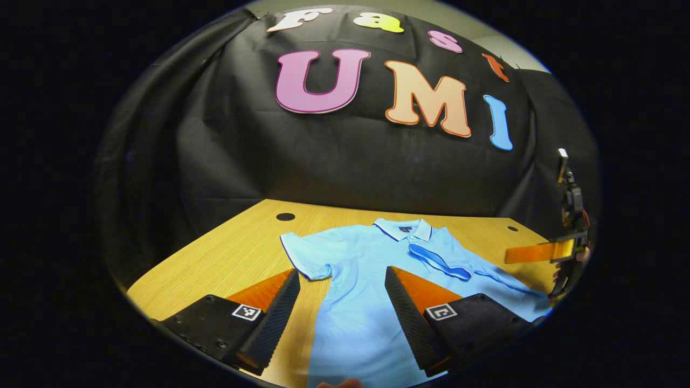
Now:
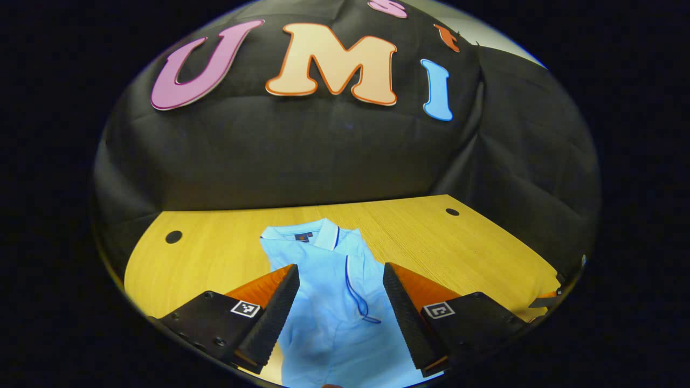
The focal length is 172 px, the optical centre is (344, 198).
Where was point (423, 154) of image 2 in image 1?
[490, 178]
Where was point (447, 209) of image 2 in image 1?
[509, 226]
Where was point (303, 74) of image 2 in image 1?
[409, 107]
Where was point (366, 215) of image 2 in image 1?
[448, 223]
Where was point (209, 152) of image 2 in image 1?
[333, 156]
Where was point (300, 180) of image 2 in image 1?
[402, 189]
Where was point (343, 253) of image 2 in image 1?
[435, 241]
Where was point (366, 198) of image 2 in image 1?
[446, 211]
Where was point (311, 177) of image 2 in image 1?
[411, 188]
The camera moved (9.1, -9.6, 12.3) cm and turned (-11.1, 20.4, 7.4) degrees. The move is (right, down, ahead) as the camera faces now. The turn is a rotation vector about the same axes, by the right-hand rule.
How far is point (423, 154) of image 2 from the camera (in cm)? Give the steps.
Match in image 1: (490, 178)
Lens distortion: too large to triangulate
Depth ≈ 50.7 cm
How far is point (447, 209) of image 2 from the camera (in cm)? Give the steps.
Match in image 1: (509, 226)
Lens distortion: too large to triangulate
Depth ≈ 53.7 cm
